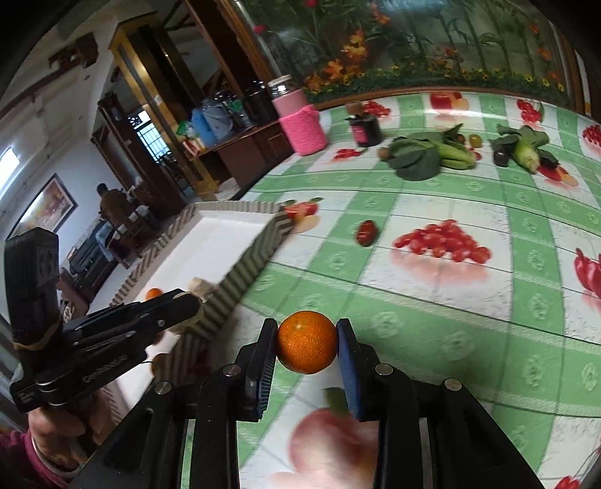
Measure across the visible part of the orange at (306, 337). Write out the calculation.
Real span ≈ 3.1 cm
Edges: (306, 310), (306, 374)
Span in pixels = 374 − 310 = 64 px
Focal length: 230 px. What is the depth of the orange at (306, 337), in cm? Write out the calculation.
Depth = focal length × real span ÷ span in pixels = 230 × 3.1 ÷ 64 = 11.1 cm
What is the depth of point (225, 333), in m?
0.22
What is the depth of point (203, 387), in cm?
6.6
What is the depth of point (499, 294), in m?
0.13
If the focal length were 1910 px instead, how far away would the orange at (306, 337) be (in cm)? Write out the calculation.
Depth = focal length × real span ÷ span in pixels = 1910 × 3.1 ÷ 64 = 92.5 cm
